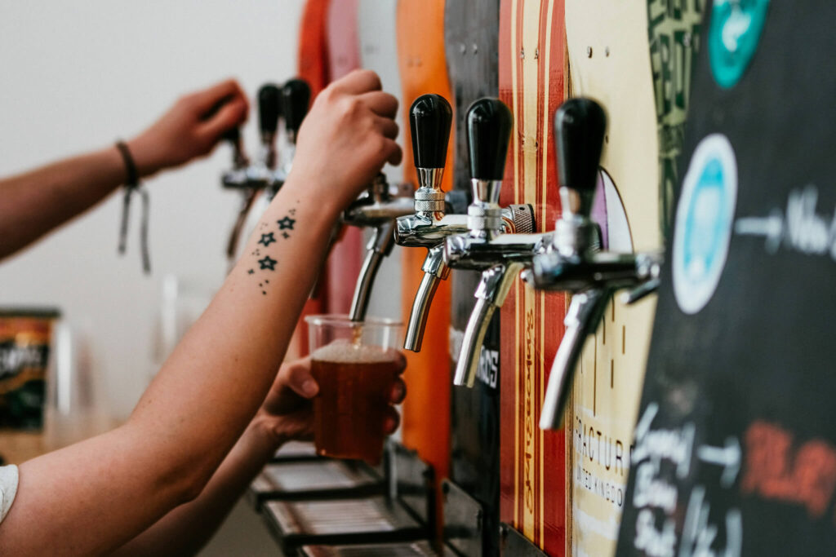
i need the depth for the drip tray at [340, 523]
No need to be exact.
approx. 1.49 metres
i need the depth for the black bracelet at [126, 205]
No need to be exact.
approx. 2.00 metres
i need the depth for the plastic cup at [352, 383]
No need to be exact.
approx. 1.34 metres
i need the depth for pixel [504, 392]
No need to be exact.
approx. 1.26 metres
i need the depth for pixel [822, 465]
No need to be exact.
approx. 0.82 metres
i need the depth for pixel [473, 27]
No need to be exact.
approx. 1.32 metres
